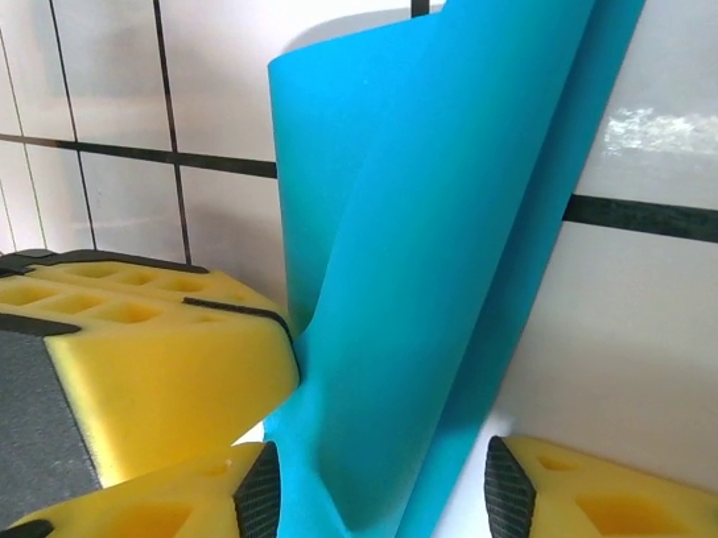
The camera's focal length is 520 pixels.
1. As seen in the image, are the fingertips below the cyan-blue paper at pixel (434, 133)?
Yes.
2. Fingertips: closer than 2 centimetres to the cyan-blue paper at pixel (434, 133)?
No.
